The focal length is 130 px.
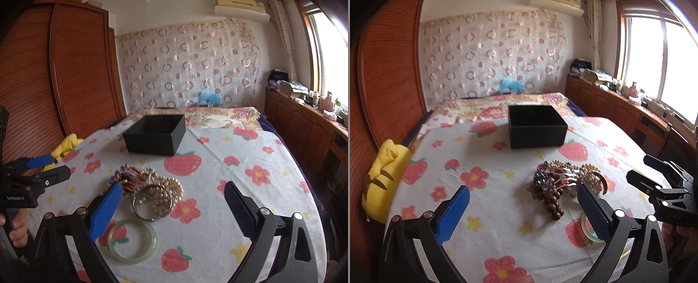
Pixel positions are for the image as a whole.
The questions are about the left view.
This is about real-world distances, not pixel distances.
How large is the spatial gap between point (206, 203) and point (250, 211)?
134 millimetres

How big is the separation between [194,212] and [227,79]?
6.993 ft

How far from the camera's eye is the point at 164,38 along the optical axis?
161.8 centimetres

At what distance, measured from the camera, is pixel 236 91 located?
182.0 cm

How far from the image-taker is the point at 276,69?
134.6 cm

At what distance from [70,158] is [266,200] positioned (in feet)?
1.743

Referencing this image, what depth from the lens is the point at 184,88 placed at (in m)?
2.018

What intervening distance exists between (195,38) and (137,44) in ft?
3.184

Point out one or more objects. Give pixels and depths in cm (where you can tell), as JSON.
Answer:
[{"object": "metal bangle", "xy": [152, 203]}, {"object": "wooden wardrobe", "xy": [54, 76]}, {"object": "folded floral blanket", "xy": [217, 116], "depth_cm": 126.1}, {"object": "pale green jade bangle", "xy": [132, 241]}]

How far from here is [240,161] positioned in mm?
260

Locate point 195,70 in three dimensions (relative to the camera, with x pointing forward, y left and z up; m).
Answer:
(1.833, -0.345, 1.189)

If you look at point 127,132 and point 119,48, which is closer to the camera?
point 127,132

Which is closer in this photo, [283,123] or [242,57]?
[283,123]

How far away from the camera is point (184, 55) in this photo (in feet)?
5.670

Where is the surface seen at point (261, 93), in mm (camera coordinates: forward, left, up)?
(1726, -1437, 863)

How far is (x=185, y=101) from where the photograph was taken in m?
2.128

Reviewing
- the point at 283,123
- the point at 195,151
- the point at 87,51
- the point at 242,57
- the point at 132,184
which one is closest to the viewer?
the point at 132,184

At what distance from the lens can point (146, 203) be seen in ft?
0.660
